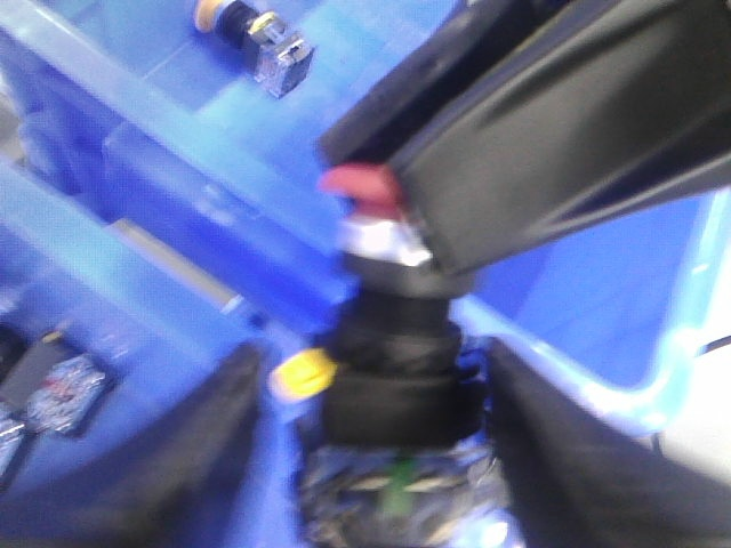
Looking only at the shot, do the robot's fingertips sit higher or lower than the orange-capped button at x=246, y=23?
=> lower
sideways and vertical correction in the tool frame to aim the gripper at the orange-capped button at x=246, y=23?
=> left by 0.074 m / up by 0.082 m
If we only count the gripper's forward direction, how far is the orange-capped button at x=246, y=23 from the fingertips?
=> 0.306 m
